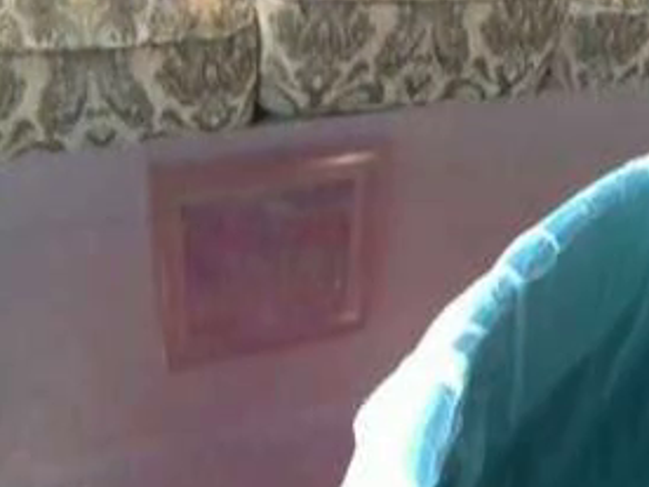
Of the surface at (264, 410) and the surface at (553, 175), which is a longer way from the camera?

surface at (553, 175)

Are the camera and the surface at (299, 356) separated by more than 40 inches? Yes or no?

no

From where this photo was taken, how far away is the surface at (462, 43)? I need it in inches. Digits only.

52.7

Find the distance between the surface at (563, 347) and the camera. I need it in inches. Digits only.

8.6

Find the depth of the surface at (603, 67). I need it in inches. Digits only.

56.2

